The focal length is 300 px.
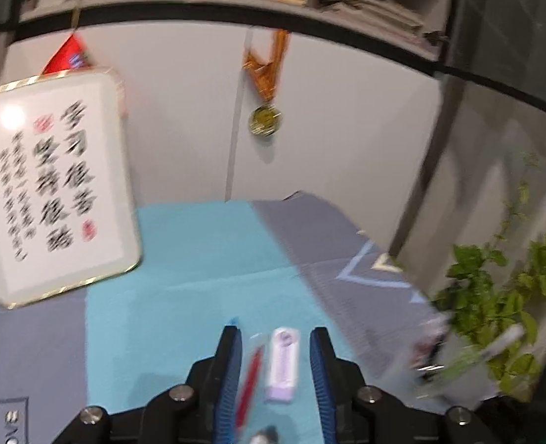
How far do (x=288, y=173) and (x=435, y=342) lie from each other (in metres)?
0.599

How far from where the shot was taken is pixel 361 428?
6.3 cm

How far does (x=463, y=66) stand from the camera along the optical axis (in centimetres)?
61.3

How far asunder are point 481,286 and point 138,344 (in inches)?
22.01

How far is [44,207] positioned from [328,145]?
60.1 cm

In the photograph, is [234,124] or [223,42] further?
[234,124]

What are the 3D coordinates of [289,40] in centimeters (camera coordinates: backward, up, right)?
(-54.5, 37.5, 3.2)

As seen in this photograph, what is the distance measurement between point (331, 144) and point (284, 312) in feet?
1.629

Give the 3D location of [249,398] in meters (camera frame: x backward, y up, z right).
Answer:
(-0.215, -0.142, -0.020)

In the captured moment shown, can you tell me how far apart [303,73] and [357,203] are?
39.0 centimetres

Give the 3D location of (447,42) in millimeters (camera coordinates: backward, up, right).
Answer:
(-617, 506, 460)

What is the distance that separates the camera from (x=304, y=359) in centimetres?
26.2

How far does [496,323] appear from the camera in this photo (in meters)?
0.516

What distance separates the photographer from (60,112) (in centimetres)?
25.5

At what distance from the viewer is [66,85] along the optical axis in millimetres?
255

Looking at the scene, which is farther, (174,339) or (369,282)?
(369,282)

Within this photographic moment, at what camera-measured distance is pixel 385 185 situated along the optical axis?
2.666 ft

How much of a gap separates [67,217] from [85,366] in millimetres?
157

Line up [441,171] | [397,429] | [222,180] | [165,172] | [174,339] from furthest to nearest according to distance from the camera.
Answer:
[441,171] > [222,180] > [165,172] > [174,339] > [397,429]

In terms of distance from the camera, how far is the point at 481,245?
676mm

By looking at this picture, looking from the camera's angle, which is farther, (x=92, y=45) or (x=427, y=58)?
(x=427, y=58)

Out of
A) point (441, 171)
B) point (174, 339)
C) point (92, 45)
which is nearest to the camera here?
point (174, 339)

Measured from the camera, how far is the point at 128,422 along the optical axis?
0.061 metres
